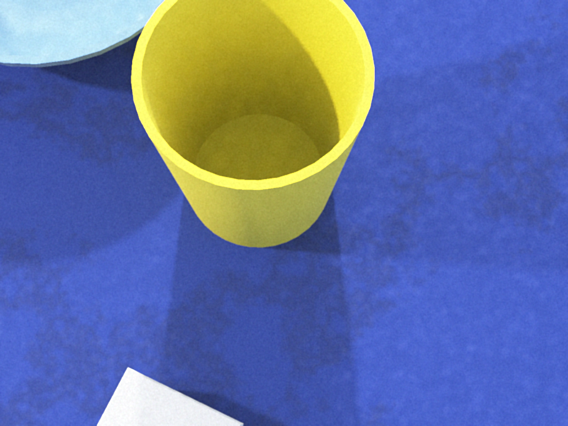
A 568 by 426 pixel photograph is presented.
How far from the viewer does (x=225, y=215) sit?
60.1 centimetres

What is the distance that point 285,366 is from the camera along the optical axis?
2.097ft

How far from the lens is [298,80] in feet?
2.073

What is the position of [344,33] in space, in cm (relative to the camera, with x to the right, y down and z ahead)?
(2.0, -6.0, 57.7)

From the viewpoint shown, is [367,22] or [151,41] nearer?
[151,41]

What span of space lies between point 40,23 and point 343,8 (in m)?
0.156

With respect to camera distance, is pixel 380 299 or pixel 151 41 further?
pixel 380 299

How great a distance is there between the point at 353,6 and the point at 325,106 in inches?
2.74

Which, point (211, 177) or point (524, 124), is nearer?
point (211, 177)

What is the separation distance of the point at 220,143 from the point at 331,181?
80 millimetres

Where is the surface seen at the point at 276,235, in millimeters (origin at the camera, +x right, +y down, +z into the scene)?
(-3, 8, 633)

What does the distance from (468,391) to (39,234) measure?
17.0 centimetres

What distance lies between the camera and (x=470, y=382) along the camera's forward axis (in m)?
0.637

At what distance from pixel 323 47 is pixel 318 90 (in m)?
0.030

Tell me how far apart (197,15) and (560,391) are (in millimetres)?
191

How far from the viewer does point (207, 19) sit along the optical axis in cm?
59.3

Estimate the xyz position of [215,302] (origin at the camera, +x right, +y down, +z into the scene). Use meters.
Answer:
(-0.025, 0.033, 0.647)

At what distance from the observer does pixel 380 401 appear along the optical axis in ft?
2.084

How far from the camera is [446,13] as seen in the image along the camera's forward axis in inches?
26.85

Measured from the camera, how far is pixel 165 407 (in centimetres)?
60.2

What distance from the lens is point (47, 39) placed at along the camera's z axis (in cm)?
66.9
